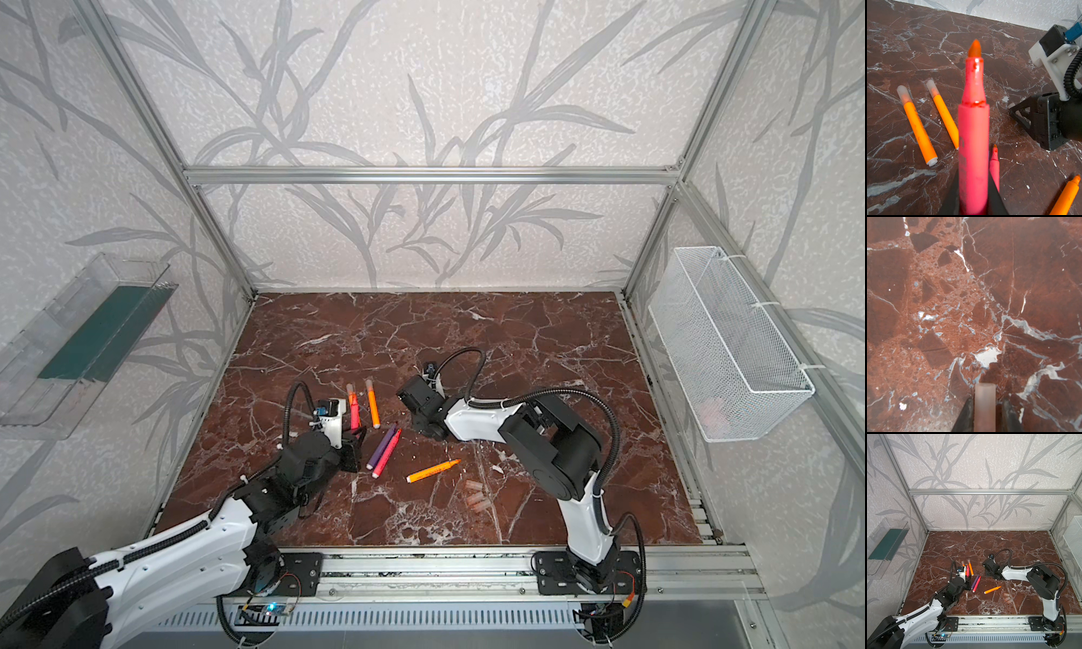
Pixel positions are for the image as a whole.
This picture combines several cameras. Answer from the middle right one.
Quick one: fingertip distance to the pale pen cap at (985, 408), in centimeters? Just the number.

0.7

